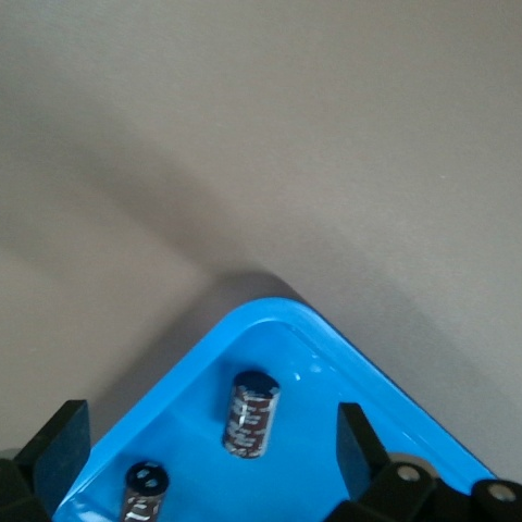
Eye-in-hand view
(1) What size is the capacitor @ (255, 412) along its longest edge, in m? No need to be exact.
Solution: It's 0.05 m long.
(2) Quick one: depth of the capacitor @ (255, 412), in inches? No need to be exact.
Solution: It's 10 in away.
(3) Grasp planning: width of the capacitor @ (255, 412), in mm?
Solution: About 27 mm.
